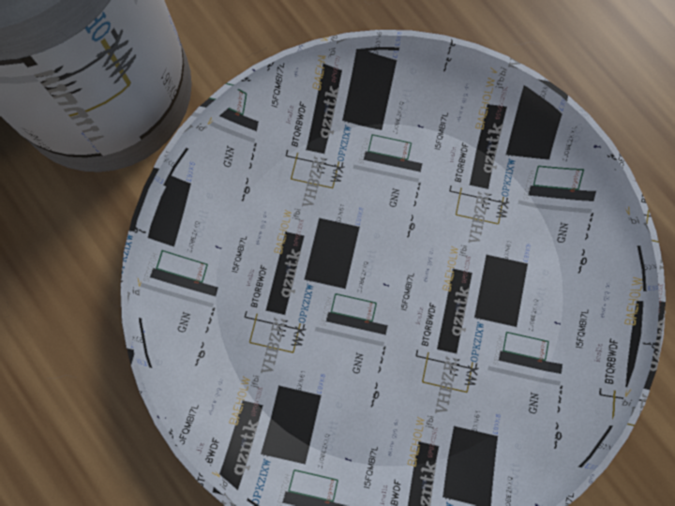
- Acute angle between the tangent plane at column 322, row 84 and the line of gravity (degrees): 59
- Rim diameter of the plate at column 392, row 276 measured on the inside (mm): 169
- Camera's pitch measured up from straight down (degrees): 13
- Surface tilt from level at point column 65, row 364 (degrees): 0
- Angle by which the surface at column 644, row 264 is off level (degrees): 50
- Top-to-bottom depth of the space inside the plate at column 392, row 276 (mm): 18
